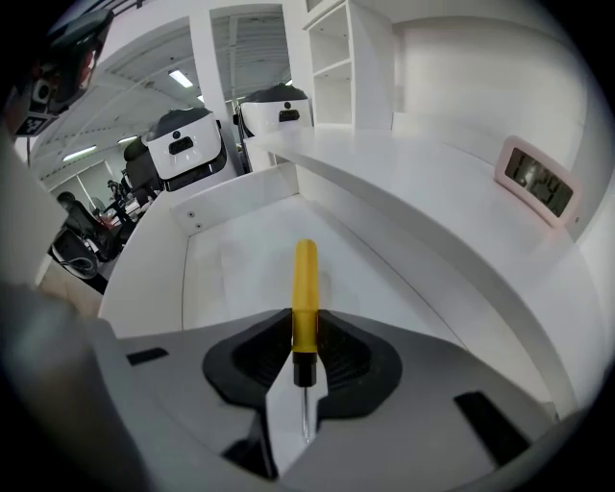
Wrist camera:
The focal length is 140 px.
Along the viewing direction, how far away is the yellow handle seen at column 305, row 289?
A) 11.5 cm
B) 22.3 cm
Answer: A
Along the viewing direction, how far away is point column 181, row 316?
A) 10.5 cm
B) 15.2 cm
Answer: B
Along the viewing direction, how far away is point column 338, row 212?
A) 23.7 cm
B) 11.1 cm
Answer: A
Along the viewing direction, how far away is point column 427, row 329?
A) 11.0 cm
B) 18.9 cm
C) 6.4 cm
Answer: A
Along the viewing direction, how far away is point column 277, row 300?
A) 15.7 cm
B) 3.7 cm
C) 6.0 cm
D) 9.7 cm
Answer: A
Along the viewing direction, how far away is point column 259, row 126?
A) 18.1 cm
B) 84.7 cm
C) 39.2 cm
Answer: B
